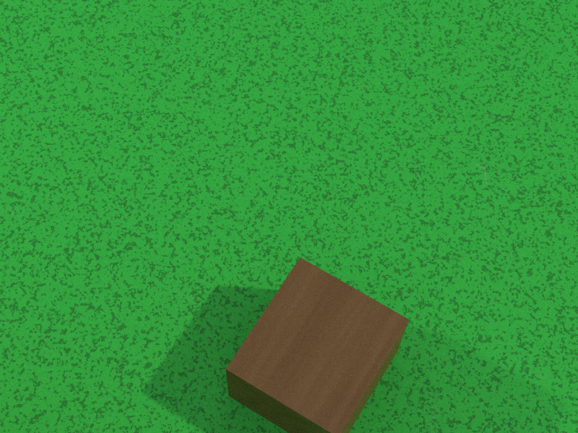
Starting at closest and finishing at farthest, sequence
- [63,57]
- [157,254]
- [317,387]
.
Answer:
[317,387] < [157,254] < [63,57]

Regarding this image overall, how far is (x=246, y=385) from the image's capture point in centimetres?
30.5

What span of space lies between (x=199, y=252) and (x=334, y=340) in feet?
0.214

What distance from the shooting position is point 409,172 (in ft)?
1.197

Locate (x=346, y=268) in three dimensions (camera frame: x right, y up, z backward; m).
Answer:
(0.019, -0.017, -0.349)

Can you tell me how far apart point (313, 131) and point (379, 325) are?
89mm

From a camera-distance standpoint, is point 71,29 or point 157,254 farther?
point 71,29

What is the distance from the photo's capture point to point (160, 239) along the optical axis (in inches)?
13.85

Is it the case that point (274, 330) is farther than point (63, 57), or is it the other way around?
point (63, 57)

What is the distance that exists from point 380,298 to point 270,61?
3.91 inches

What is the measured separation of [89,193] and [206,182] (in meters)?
0.040

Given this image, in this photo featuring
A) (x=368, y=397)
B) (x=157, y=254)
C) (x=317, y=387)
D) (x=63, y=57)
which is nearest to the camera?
(x=317, y=387)

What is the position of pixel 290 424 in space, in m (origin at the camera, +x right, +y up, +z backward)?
(0.000, -0.063, -0.315)

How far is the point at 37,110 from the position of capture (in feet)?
1.221

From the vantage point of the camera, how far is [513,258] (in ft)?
1.153

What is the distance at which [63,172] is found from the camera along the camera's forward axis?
1.187 ft

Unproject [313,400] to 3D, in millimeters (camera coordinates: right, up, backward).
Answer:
(7, -53, -300)

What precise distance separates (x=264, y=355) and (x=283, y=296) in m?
0.019

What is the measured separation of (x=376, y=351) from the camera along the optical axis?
0.307 meters

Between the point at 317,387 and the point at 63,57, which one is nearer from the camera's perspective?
the point at 317,387

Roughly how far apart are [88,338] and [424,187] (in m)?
0.124

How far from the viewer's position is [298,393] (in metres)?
0.301

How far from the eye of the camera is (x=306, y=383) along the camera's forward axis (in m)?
0.302
